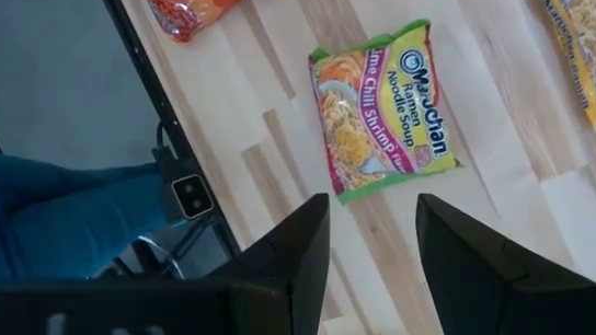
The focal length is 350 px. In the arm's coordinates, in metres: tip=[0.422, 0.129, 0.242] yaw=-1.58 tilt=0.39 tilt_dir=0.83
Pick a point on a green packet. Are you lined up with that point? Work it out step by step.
Green packet: pixel (375, 80)
Spot straight below the gripper: (424, 146)
Gap right in the picture ~ -0.044 m
Gap up in the picture ~ 0.057 m
Picture right, in the arm's axes = (cos(yaw), sin(yaw)) = (cos(-1.58), sin(-1.58)) = (-0.009, -1.000)
Picture up, in the arm's axes = (-sin(yaw), cos(yaw)) = (1.000, -0.009)
Move = gap right * picture right + gap up * picture up = -0.044 * (-0.009, -1.000) + 0.057 * (1.000, -0.009) = (0.057, 0.043) m
New position = tip + move = (0.422, 0.129) + (0.057, 0.043) = (0.479, 0.172) m
Length of the move = sqrt(0.057**2 + 0.043**2) = 0.071 m
Lined up (within 0.02 m)? 0.071 >= 0.02, so no
